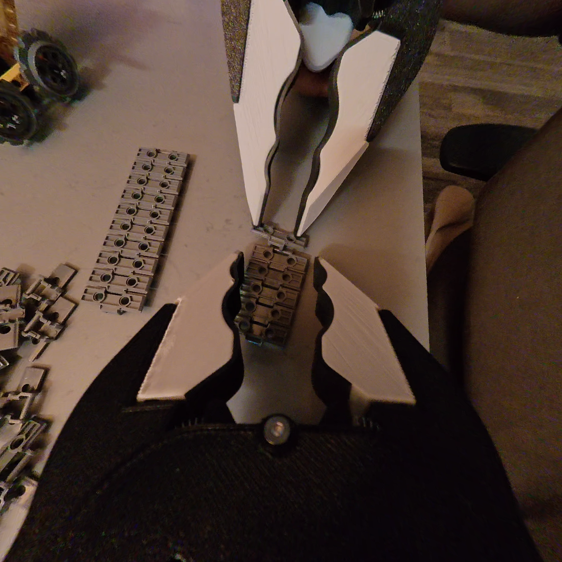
> In terms of distance from the camera, does the spot at pixel x=138, y=409 exceed the spot at pixel x=354, y=267? (yes/no)
no
> In terms of distance from the camera, does the spot at pixel x=306, y=165 exceed the spot at pixel x=188, y=294? (yes/no)
yes
> In terms of distance from the camera, does the spot at pixel x=231, y=81 exceed the spot at pixel x=527, y=194? (yes/no)
no
> In this image, is the spot at pixel x=344, y=213 over 5 inches away from the camera? (yes/no)
yes
> What's the as-the-crow-flies distance from the spot at pixel x=138, y=409 to the spot at pixel x=354, y=267? In inches, please. No need to be exact. Spell it out.
six inches
> Compute the norm of the vector from the spot at pixel x=306, y=165 to the spot at pixel x=527, y=194. In inches, please. No need to be exact. Spell it out.
six inches
